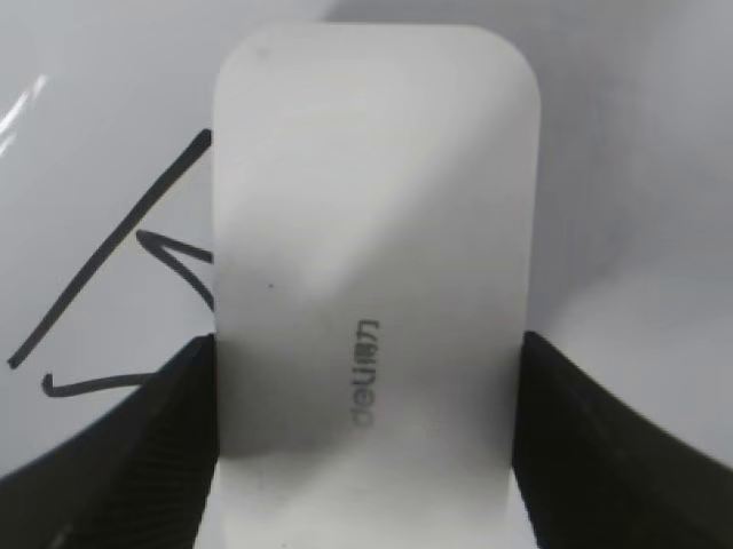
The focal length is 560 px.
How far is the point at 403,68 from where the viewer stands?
4.09 inches

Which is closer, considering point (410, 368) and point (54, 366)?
point (410, 368)

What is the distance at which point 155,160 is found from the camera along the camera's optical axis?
0.171 m

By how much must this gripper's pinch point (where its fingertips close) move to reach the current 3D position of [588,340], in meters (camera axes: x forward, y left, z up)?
(0.048, -0.067, -0.001)

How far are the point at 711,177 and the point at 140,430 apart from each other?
0.158m

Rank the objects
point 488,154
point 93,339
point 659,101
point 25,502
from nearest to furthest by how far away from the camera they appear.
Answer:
point 25,502
point 488,154
point 659,101
point 93,339

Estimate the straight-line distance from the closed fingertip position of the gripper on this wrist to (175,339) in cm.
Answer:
8.4

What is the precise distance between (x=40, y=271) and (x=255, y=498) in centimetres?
11.1

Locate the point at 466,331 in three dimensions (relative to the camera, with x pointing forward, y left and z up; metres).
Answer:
(0.110, -0.019, -0.015)

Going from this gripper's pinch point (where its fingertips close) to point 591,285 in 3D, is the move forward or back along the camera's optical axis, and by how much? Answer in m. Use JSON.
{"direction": "forward", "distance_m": 0.046}

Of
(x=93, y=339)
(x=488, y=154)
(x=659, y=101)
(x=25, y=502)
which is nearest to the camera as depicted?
(x=25, y=502)

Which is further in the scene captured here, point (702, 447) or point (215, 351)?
point (702, 447)

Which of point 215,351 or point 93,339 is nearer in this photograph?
point 215,351

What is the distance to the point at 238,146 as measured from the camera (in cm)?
10.8

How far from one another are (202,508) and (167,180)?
4.02 inches

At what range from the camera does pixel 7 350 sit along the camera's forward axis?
184 millimetres

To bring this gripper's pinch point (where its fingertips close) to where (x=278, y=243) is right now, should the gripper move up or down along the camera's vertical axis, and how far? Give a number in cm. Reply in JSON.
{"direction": "up", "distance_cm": 2.8}

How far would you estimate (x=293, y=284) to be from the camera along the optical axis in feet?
0.362

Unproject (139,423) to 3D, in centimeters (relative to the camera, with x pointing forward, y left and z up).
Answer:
(8.3, 3.4, -2.5)

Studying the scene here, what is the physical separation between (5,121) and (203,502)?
0.137 meters

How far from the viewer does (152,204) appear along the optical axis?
0.567 ft

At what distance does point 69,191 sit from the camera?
174mm

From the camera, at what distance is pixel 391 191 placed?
107 millimetres

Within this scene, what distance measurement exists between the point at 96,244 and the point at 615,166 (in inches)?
6.20

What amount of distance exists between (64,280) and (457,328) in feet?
0.437

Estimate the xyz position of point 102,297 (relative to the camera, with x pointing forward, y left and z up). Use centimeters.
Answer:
(17.9, 8.4, -1.4)

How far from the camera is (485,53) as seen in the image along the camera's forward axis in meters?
0.104
